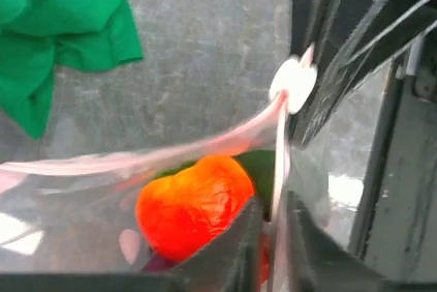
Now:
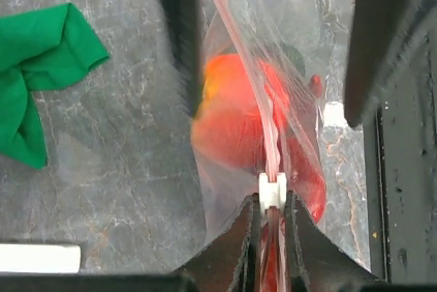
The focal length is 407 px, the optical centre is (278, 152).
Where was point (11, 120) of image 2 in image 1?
[27, 84]
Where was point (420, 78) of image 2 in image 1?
[423, 178]
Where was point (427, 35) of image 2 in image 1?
out of view
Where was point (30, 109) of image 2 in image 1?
[48, 80]
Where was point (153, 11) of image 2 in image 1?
[198, 33]
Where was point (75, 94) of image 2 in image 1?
[97, 81]
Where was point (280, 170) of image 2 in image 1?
moved
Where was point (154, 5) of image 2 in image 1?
[201, 28]
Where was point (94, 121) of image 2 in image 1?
[105, 113]
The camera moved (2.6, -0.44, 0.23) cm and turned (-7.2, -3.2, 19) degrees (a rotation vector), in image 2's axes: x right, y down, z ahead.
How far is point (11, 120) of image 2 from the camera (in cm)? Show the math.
Same point in image 1: (27, 84)
Lens distortion: small
Without the rotation = (27, 84) rotated by (7.2, 3.2, -19) degrees = (37, 116)
Disparity in x = 37 - 11 = 26 px
Pixels from centre = 37 - 278 = -241 px
Depth = (focal length * move right - pixels from centre * move ahead) / disparity = (407 * 2.6 - (-241) * 0.23) / 26 = (1058.2 - (-55.43)) / 26 = 1113.63 / 26 = 42.8 cm
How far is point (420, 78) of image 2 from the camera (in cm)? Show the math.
Same point in image 1: (423, 178)
Lens distortion: small
Without the rotation = (423, 178) rotated by (7.2, 3.2, -19) degrees = (442, 74)
Disparity in x = 442 - 420 = 22 px
Pixels from centre = 442 - 278 = 164 px
Depth = (focal length * move right - pixels from centre * move ahead) / disparity = (407 * 2.6 - 164 * 0.23) / 22 = (1058.2 - 37.72) / 22 = 1020.48 / 22 = 46.4 cm
